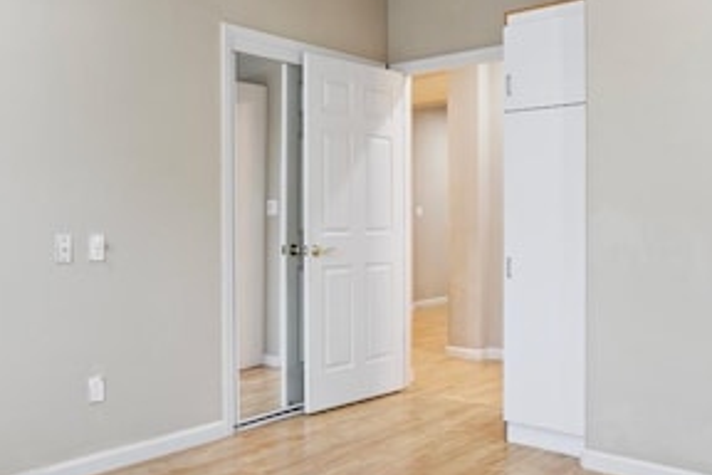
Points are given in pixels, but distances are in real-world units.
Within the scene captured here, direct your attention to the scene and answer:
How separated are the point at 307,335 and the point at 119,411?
4.03ft

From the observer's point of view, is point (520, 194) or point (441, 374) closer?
point (520, 194)

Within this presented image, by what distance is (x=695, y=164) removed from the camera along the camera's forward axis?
314cm

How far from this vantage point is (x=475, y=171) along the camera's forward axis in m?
6.51

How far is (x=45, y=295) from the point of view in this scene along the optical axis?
3383 mm

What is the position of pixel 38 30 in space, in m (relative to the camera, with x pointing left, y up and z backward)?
(1.39, 0.91, -3.34)

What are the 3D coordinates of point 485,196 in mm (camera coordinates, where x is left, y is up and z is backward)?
(-1147, 356, -6500)

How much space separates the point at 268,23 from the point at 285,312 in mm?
1755

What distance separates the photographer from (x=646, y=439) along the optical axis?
3315mm

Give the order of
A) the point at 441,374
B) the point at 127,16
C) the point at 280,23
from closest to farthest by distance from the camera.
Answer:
the point at 127,16, the point at 280,23, the point at 441,374

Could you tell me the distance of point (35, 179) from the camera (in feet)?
10.9

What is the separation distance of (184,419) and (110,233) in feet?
3.47

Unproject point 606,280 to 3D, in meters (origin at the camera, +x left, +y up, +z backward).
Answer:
(-1.17, -0.20, -3.43)

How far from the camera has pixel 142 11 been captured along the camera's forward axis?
3.74m

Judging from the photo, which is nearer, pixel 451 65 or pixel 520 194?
pixel 520 194

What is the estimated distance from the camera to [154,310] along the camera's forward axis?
12.5 ft

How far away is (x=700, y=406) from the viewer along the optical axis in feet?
10.3

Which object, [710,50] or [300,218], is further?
[300,218]

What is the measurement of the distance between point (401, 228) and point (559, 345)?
5.36 feet

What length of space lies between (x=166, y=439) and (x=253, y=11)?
2379mm

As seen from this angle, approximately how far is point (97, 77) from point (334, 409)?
7.83 ft

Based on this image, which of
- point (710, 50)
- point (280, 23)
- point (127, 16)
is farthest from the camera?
point (280, 23)

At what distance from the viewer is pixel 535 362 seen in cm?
387
